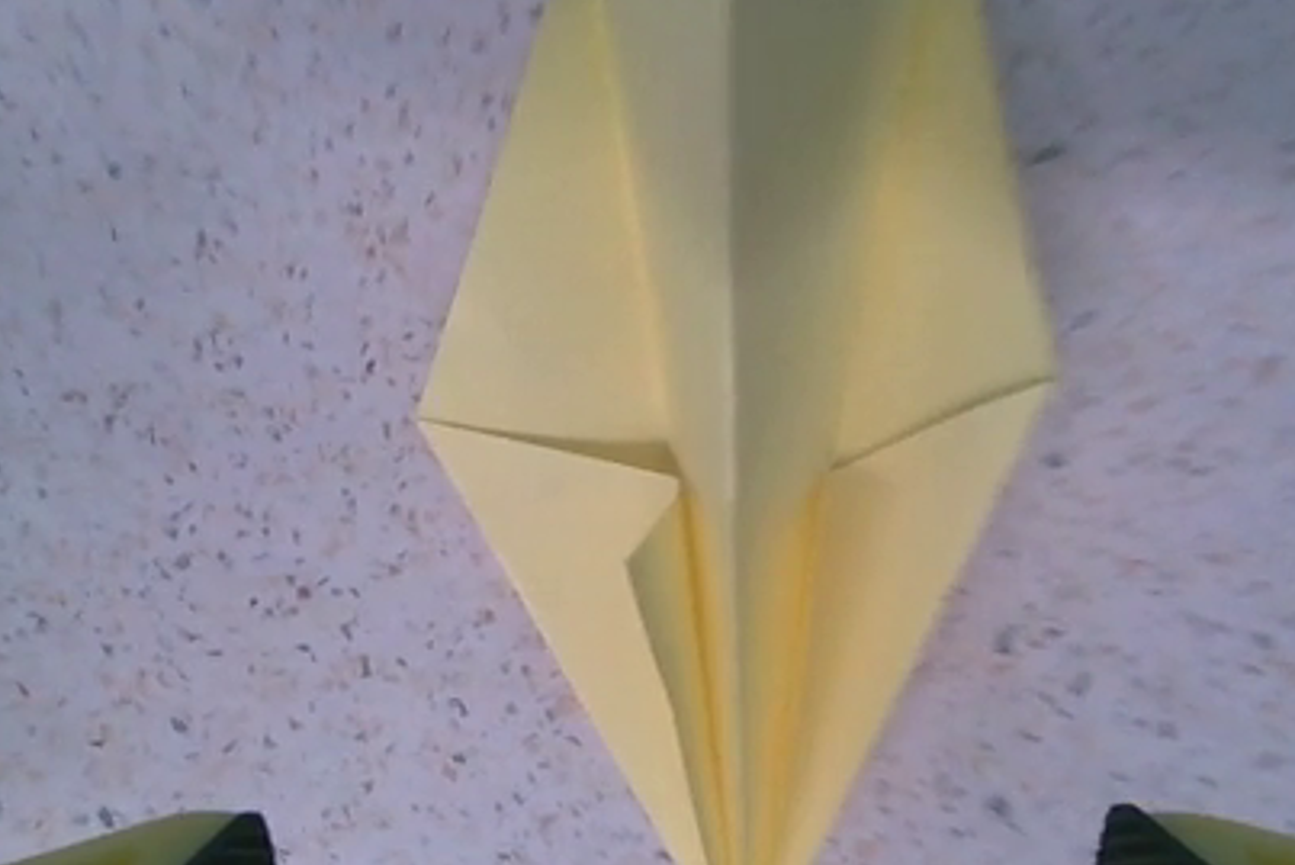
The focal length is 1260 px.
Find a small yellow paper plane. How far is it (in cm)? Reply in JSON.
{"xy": [740, 429], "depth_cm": 22.3}
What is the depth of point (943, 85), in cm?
23.5
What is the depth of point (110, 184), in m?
0.284
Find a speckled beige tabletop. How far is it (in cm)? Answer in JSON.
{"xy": [24, 107], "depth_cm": 28.9}
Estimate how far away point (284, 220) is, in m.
0.276
